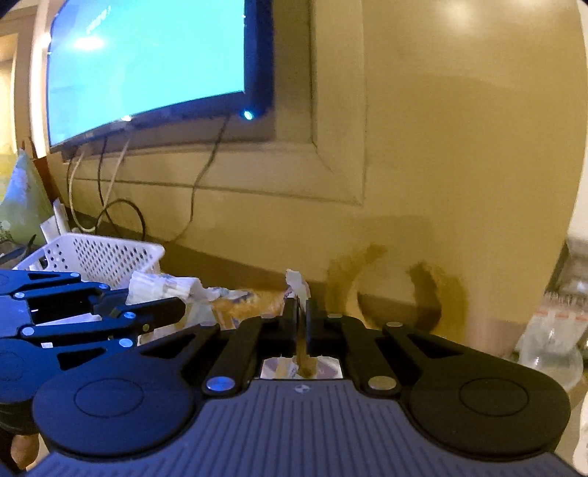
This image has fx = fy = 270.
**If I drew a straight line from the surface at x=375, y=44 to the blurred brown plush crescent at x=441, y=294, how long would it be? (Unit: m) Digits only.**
0.258

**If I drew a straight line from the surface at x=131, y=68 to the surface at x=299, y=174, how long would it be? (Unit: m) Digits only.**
0.326

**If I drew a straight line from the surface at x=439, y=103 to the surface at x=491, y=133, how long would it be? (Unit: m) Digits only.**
0.059

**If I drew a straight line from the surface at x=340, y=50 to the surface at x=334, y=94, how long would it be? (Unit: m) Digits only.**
0.050

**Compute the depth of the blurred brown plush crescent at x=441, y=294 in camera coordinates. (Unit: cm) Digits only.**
24.7

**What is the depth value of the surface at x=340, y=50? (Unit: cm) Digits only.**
23.1

